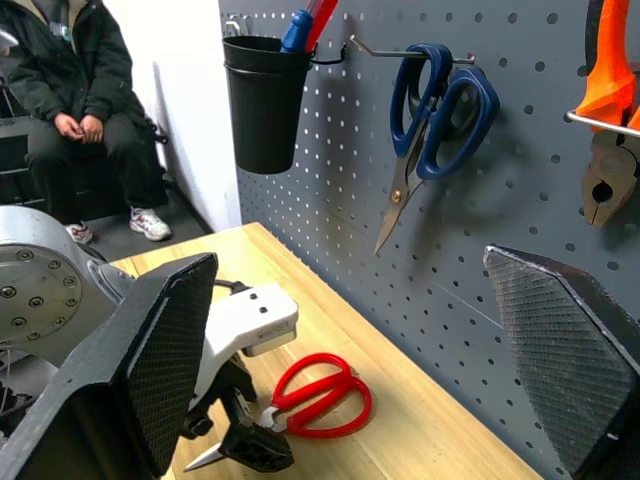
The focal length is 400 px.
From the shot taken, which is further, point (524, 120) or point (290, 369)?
point (290, 369)

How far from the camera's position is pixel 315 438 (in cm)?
34.5

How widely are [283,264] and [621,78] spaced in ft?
1.490

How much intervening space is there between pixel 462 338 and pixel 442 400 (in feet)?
0.206

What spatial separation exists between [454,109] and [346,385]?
0.880ft

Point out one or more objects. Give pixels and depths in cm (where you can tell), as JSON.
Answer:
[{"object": "scissors", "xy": [286, 405], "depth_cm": 36.9}, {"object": "person", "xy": [70, 91]}]

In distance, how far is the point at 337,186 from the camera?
1.523 ft

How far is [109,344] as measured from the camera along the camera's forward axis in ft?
0.208

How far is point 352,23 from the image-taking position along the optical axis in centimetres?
36.0

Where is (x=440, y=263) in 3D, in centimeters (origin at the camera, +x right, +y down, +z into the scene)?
(11.5, 2.1, 35.8)

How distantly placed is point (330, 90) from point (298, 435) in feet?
1.116

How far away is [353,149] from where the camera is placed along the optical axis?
0.415m

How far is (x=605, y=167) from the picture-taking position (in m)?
0.201

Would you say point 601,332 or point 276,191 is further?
point 276,191

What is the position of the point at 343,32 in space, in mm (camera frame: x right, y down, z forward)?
(28, -198, 373)

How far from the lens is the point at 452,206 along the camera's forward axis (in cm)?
32.2

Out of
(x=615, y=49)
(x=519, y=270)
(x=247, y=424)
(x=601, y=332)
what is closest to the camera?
(x=601, y=332)

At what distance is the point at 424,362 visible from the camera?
42.5cm
